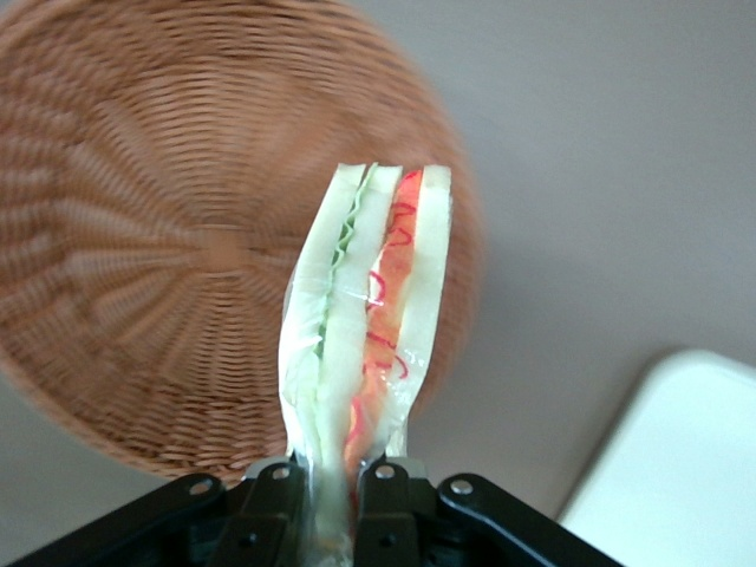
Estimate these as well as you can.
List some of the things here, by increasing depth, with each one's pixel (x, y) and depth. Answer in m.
- brown wicker basket: [167, 167]; 0.278 m
- white plastic board: [675, 483]; 0.343 m

